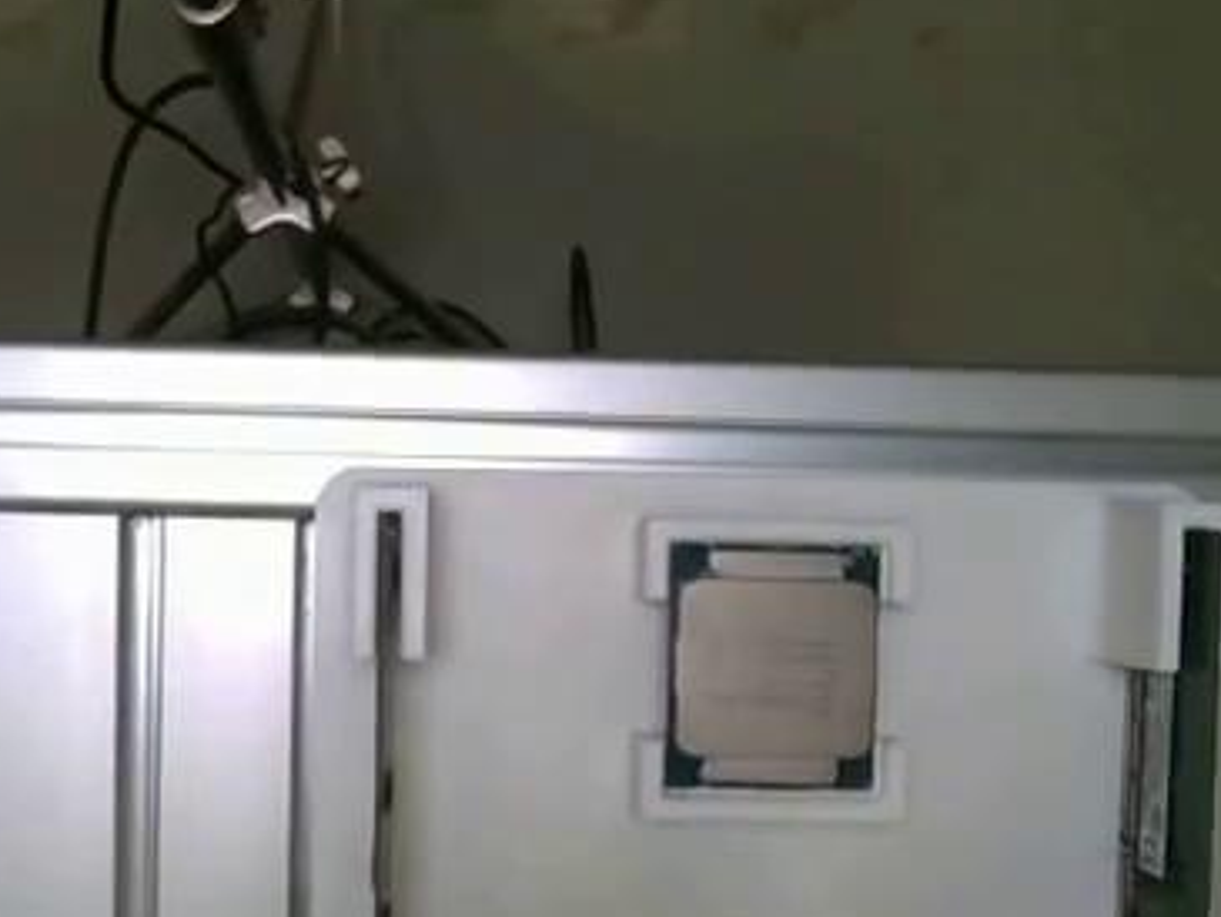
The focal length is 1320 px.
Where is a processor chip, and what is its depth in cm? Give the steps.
Position in the image: (774, 620)
Opposite edges: (769, 786), (774, 545)
Size in pixels = √((774 − 769)² + (786 − 545)²) = 241 px
Actual size ≈ 5.1 cm
Depth = focal length × actual size / size in pixels = 1320 × 5.1 / 241 = 27.9 cm
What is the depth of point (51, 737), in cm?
29.5
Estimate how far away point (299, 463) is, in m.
0.295
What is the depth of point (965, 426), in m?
0.297
